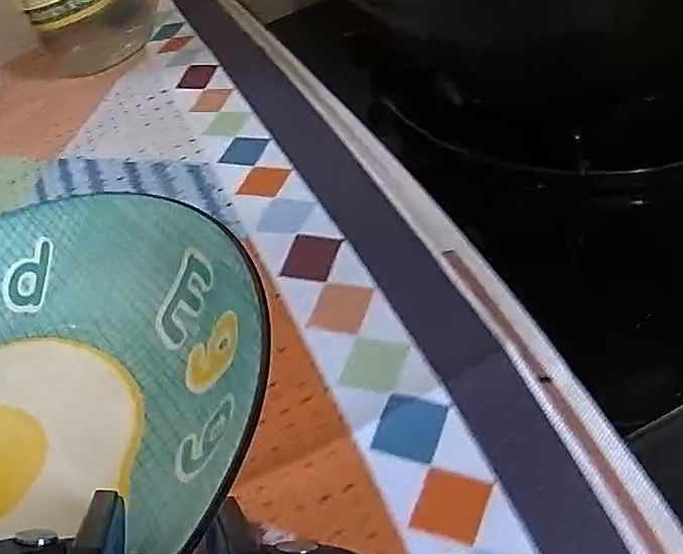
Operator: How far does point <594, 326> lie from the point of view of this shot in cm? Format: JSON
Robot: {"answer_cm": 25.1}
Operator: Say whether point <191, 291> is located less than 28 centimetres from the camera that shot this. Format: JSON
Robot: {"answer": true}
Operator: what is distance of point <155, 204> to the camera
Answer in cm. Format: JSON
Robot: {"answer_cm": 20.7}
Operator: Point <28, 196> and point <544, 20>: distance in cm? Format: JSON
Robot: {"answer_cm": 22.7}
